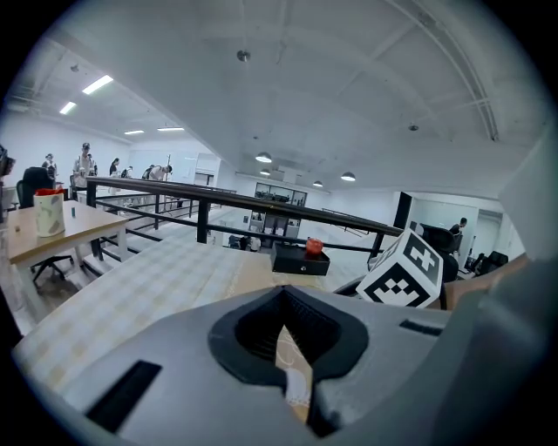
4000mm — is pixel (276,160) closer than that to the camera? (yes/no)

No

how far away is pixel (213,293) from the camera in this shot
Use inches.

About 11.9in from the camera.

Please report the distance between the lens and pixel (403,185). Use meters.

Roughly 3.834m from the viewpoint.

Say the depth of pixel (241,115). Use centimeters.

It's roughly 352.2cm from the lens.

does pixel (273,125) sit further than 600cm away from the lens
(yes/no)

No

